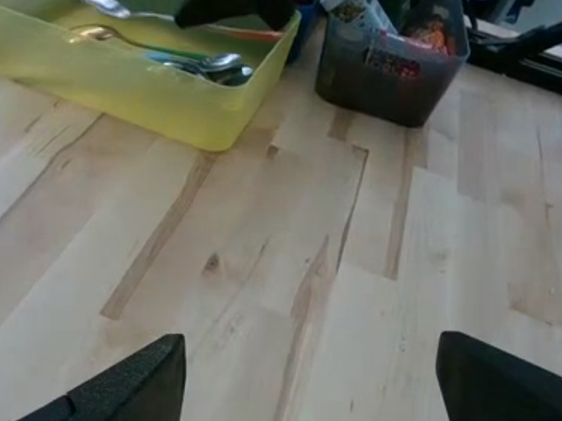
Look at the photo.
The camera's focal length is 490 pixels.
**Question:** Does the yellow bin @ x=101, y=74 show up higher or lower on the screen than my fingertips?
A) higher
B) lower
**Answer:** A

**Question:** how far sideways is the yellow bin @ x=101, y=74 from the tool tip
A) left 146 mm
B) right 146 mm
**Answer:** A

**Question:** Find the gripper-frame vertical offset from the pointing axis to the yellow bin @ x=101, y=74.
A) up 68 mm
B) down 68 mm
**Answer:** A

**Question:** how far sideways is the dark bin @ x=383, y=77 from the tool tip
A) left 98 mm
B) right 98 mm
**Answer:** B

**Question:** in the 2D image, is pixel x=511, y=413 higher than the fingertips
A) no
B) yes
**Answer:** A

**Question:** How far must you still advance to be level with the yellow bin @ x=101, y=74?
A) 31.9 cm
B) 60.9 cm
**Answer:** A

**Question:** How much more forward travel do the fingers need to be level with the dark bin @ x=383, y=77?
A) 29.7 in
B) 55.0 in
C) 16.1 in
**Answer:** C

